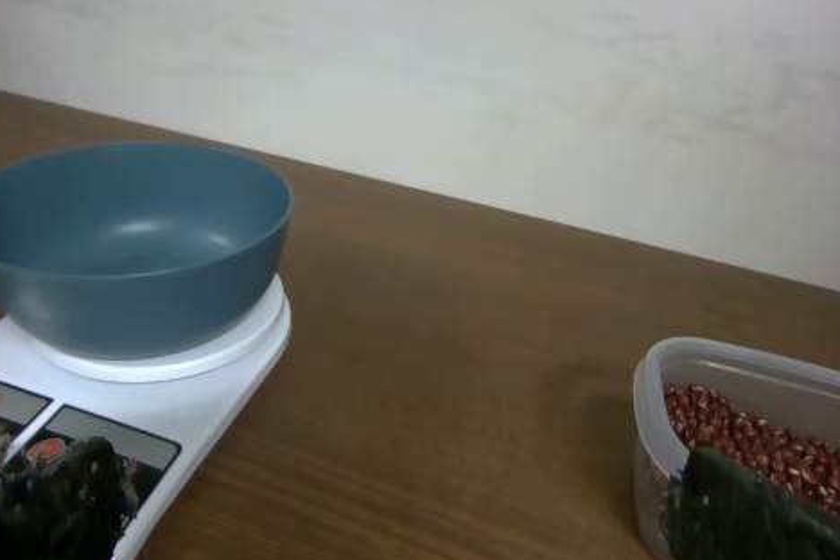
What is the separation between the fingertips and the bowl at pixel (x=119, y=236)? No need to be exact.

34 cm

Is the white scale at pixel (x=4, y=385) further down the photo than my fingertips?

no

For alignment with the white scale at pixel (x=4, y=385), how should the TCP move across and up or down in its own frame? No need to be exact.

20 cm to the left / 11 cm down

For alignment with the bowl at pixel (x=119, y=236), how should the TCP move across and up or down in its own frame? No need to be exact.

19 cm to the left / 7 cm down

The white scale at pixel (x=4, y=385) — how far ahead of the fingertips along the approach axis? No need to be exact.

17 cm

